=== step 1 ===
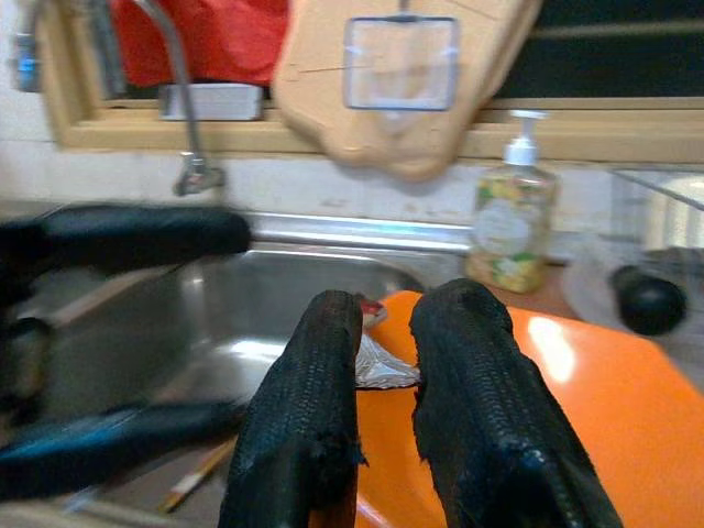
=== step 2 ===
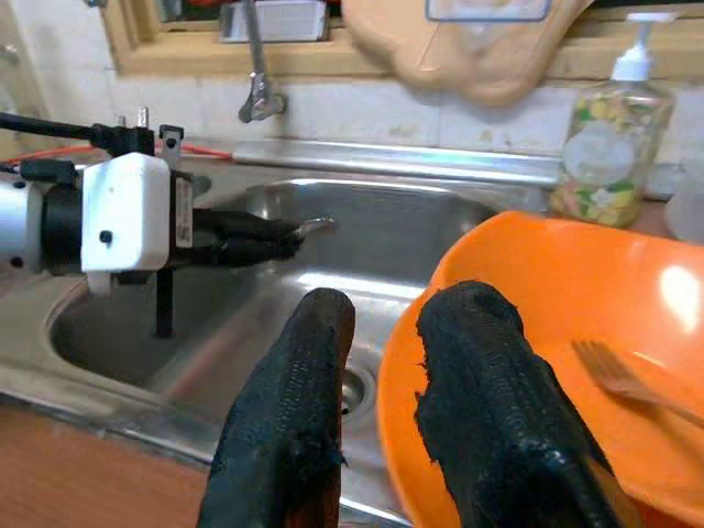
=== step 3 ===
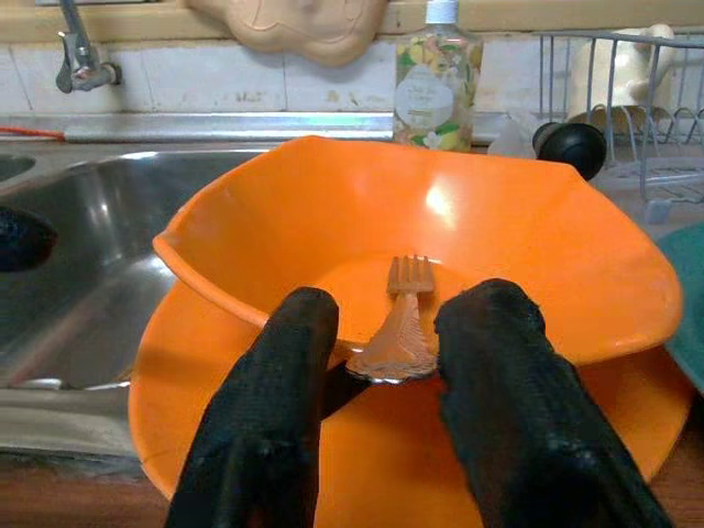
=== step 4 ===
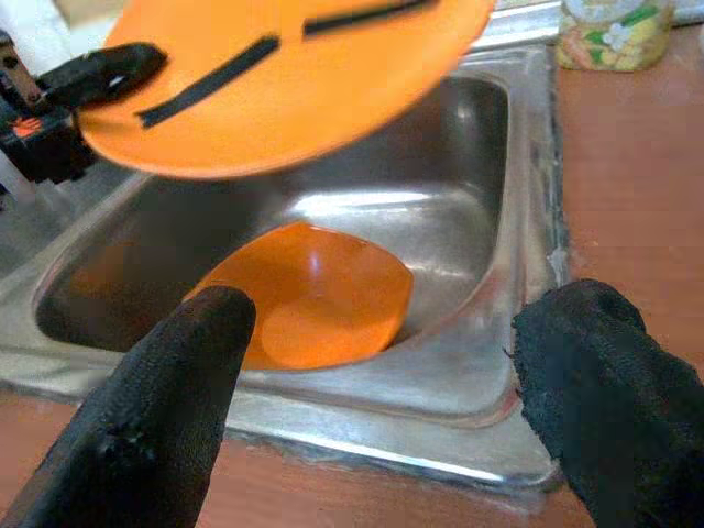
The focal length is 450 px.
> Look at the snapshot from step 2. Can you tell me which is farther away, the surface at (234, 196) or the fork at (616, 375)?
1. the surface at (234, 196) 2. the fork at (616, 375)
1
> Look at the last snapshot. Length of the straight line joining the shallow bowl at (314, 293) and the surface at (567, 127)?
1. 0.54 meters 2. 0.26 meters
2
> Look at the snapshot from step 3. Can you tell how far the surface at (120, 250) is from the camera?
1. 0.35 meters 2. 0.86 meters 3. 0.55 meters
3
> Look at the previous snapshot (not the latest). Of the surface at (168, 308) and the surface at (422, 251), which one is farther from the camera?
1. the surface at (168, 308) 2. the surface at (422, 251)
2
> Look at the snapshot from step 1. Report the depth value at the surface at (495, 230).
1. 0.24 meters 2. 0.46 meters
2
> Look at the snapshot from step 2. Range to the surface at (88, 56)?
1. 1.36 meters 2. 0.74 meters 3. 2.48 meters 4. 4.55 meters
2
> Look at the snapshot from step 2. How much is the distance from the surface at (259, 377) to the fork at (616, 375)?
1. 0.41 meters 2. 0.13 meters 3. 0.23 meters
3
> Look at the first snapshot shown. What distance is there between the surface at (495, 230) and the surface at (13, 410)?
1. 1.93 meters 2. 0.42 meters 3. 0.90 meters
2
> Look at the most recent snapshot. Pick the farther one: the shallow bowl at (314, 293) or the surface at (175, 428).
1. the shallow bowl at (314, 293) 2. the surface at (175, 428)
1
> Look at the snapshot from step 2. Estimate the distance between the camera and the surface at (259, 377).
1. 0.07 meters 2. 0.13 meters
1
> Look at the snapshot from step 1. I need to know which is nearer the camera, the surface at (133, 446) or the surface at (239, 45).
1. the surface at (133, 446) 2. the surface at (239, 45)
1
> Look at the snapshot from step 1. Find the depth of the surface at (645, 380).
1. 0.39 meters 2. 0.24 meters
2
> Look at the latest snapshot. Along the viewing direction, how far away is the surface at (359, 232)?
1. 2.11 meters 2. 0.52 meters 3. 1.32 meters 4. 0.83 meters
2
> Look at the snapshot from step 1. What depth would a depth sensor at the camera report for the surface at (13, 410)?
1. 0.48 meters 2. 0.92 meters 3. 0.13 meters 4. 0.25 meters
3
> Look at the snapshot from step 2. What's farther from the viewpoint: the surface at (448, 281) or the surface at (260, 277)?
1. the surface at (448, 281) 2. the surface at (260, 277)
2
